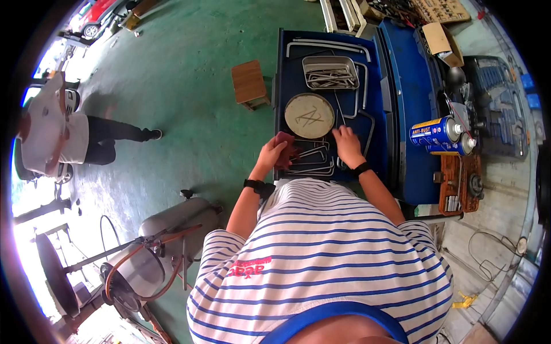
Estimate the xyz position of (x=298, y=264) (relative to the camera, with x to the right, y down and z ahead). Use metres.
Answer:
(0.019, 0.090, 0.185)

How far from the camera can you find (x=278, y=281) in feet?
0.558

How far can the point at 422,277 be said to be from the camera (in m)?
0.144

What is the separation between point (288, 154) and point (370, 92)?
41.7 centimetres

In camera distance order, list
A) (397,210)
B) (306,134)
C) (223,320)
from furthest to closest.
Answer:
1. (306,134)
2. (397,210)
3. (223,320)

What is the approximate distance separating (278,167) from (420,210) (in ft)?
2.943

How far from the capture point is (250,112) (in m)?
1.295

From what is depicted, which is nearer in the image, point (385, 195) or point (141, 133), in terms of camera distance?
point (385, 195)

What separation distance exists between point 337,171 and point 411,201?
28.1 centimetres

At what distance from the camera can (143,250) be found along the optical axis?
0.580m

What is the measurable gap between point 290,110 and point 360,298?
0.587 meters

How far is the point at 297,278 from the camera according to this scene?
0.557 ft

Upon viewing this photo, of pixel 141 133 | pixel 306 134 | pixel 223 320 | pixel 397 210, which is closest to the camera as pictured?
pixel 223 320

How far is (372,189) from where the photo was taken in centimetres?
40.8

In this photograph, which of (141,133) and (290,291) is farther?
(141,133)

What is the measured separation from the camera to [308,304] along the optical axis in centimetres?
14.3

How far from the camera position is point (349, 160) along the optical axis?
1.576ft

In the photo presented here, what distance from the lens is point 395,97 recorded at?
1.392 feet

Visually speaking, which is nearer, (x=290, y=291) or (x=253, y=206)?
(x=290, y=291)

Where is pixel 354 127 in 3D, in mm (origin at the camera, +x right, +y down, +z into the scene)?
(273, -210, 591)

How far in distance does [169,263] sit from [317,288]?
94.3cm

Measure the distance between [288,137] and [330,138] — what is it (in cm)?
16.6

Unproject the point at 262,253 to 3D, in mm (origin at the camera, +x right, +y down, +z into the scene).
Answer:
(-23, 85, 207)
